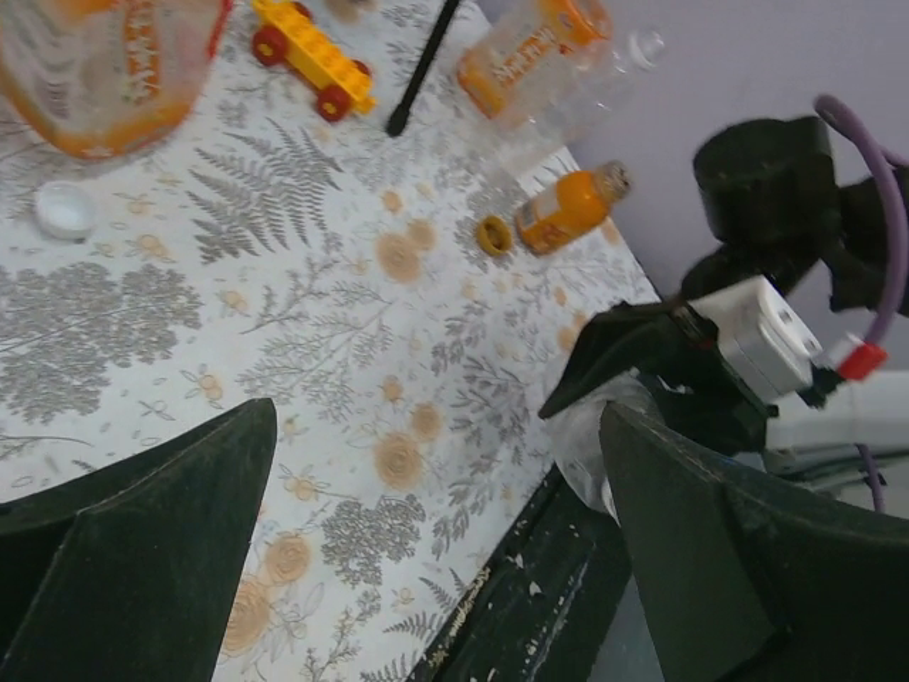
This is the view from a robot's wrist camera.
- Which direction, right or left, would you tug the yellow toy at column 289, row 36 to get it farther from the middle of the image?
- left
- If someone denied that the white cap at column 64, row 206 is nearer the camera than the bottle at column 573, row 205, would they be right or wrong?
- wrong
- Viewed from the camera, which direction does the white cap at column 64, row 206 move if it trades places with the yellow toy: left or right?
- right
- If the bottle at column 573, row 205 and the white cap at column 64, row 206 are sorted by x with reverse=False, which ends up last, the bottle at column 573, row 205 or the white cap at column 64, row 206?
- the bottle
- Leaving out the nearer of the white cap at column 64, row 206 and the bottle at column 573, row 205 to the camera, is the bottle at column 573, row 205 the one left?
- yes
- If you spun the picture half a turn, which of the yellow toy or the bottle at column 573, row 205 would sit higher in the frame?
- the bottle
